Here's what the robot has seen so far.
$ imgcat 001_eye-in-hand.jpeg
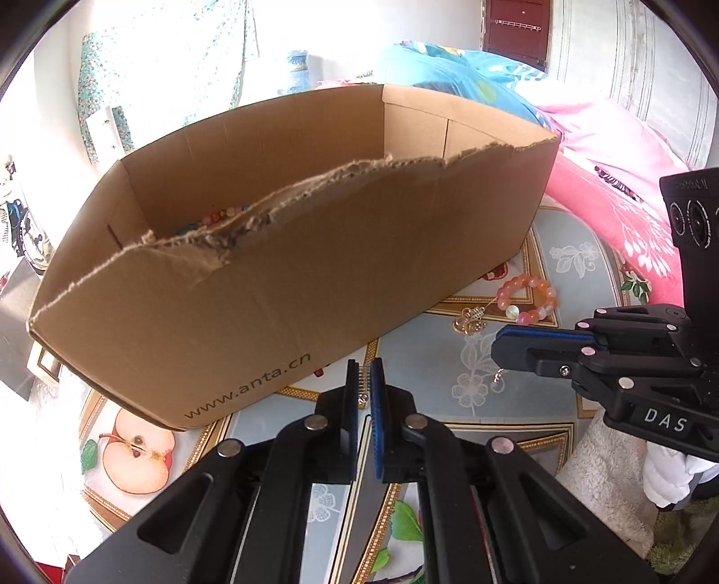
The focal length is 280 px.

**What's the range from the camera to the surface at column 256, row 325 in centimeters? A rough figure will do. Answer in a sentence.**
Relative to the camera, the surface at column 256, row 325 sits at a depth of 10 centimeters.

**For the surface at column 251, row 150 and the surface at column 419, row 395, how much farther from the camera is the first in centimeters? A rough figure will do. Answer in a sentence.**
Subtracting the depth of the surface at column 419, row 395 from that of the surface at column 251, row 150 gives 9 centimeters.

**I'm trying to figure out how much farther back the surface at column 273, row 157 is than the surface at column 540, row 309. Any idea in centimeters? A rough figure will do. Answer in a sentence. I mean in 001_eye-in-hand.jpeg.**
The depth of the surface at column 273, row 157 exceeds that of the surface at column 540, row 309 by 8 centimeters.

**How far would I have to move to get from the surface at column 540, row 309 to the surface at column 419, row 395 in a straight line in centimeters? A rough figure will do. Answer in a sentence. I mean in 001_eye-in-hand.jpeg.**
The surface at column 540, row 309 and the surface at column 419, row 395 are 11 centimeters apart.

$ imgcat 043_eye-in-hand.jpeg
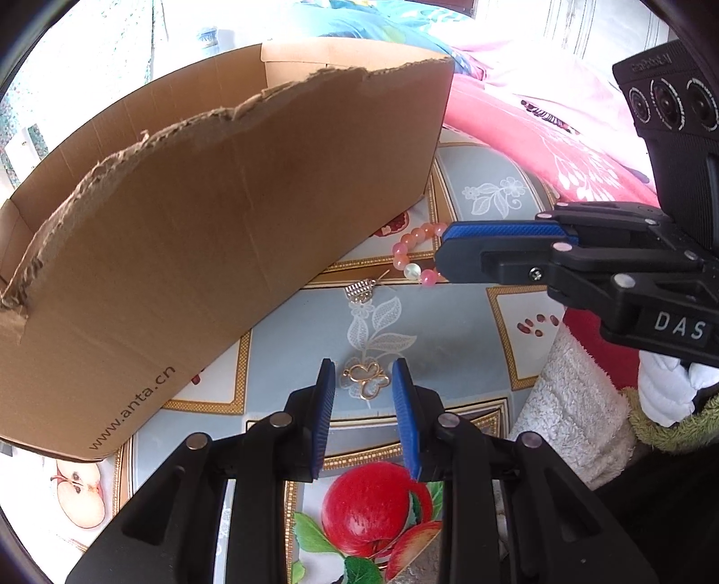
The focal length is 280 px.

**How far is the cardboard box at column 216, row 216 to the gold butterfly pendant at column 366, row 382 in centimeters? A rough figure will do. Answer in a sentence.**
From the cardboard box at column 216, row 216 to the gold butterfly pendant at column 366, row 382 it is 10 centimeters.

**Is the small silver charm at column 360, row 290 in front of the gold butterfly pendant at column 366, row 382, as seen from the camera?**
no

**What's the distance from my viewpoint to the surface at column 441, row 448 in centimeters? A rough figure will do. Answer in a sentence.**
The z-distance from the camera to the surface at column 441, row 448 is 7 centimeters.

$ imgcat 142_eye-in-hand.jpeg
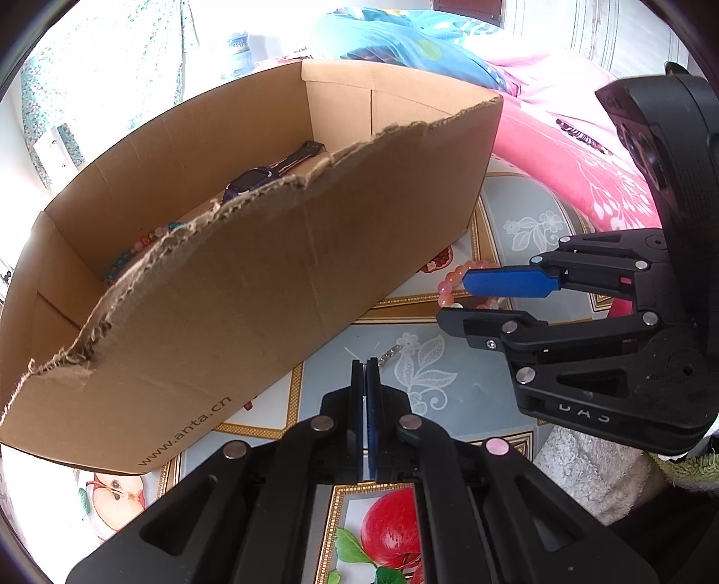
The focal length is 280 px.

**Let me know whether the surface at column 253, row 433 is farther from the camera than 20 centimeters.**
no

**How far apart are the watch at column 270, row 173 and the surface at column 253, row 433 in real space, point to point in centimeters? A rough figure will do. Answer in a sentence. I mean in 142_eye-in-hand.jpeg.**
The straight-line distance between the watch at column 270, row 173 and the surface at column 253, row 433 is 23 centimeters.

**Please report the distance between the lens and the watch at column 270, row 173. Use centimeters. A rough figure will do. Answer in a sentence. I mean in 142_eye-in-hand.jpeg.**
The watch at column 270, row 173 appears at a camera distance of 24 centimeters.

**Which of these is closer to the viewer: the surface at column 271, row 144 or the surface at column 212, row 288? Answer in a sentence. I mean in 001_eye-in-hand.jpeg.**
Looking at the surface at column 271, row 144 and the surface at column 212, row 288, the camera sits closer to the surface at column 212, row 288.

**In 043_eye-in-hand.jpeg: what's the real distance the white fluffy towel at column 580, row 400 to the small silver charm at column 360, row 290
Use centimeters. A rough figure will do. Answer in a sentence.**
A string stretched from the white fluffy towel at column 580, row 400 to the small silver charm at column 360, row 290 would measure 16 centimeters.

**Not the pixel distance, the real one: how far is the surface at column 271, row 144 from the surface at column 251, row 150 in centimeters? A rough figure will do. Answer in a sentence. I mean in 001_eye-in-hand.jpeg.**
The distance from the surface at column 271, row 144 to the surface at column 251, row 150 is 2 centimeters.

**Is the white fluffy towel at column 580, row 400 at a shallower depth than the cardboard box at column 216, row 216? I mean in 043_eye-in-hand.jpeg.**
no

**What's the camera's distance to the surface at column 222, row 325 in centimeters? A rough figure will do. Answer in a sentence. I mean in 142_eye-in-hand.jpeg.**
Looking through the camera, the surface at column 222, row 325 is about 9 centimeters away.

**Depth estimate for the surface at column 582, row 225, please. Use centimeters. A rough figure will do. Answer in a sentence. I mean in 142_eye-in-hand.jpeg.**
From the lens, the surface at column 582, row 225 is about 18 centimeters away.

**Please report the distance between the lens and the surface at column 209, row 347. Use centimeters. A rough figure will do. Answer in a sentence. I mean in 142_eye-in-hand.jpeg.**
The image puts the surface at column 209, row 347 at a depth of 9 centimeters.

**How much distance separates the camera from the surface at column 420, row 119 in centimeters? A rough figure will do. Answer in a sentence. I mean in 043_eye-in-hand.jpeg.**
The surface at column 420, row 119 appears at a camera distance of 13 centimeters.

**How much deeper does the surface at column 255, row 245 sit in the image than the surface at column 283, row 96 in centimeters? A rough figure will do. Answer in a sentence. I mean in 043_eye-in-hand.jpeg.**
Relative to the camera, the surface at column 255, row 245 is deeper than the surface at column 283, row 96 by 4 centimeters.

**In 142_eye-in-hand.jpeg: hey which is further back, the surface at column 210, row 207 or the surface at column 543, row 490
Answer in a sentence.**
Of the surface at column 210, row 207 and the surface at column 543, row 490, the more distant from the viewpoint is the surface at column 210, row 207.

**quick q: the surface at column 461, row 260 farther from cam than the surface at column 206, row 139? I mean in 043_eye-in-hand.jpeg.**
yes

